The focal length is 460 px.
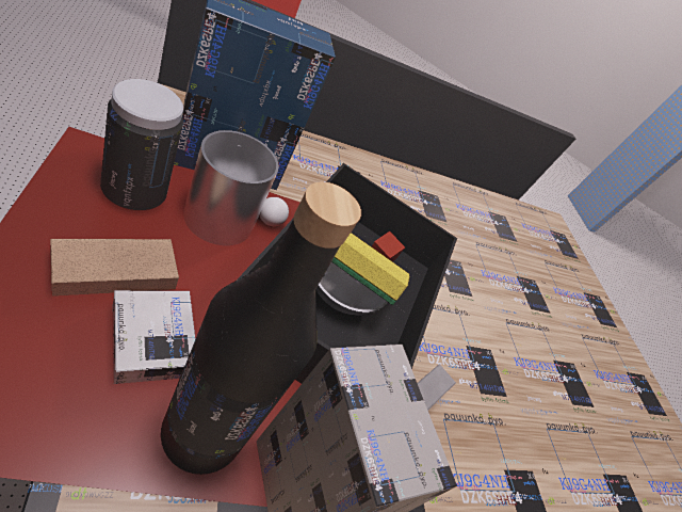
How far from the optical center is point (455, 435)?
21.54 inches

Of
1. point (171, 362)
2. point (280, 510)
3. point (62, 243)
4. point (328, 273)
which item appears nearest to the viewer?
point (280, 510)

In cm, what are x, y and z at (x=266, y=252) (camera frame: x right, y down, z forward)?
(-8.0, -0.4, 50.3)

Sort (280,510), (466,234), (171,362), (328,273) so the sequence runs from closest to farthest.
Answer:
(280,510) → (171,362) → (328,273) → (466,234)

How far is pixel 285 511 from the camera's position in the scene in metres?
0.378

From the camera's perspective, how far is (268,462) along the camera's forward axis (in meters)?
0.415

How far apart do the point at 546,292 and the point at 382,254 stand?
38.9 centimetres

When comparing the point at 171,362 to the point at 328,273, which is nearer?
the point at 171,362

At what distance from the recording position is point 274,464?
0.402 meters

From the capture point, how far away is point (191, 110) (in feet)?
1.896

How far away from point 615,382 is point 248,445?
609mm

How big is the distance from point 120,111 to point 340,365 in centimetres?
34.5

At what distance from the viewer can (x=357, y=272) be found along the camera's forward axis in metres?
0.537

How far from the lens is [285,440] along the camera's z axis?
0.385 meters

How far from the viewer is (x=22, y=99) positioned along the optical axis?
1477mm

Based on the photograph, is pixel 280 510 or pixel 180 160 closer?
pixel 280 510

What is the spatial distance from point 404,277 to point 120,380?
316mm

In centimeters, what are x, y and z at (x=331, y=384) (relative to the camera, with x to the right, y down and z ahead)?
(-0.6, 8.9, 32.0)

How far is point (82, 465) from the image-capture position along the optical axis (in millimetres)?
374

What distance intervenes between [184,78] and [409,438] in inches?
32.05

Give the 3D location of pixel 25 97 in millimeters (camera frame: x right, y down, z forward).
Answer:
(-1011, -506, 1486)

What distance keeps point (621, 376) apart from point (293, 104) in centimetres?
67.3

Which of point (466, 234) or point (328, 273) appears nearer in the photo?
point (328, 273)
